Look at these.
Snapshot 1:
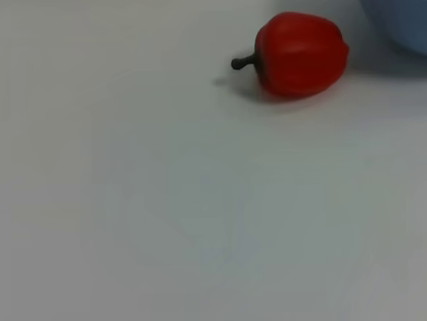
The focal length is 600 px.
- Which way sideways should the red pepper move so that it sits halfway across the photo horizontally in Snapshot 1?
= left
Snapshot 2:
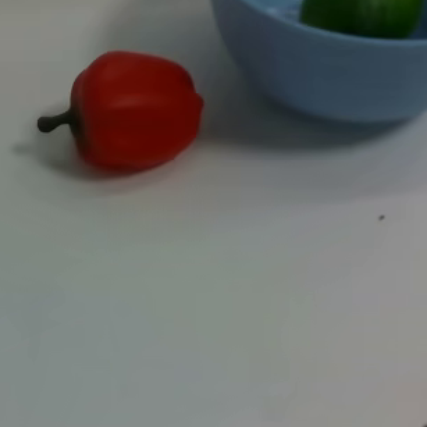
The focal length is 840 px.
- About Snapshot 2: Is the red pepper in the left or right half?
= left
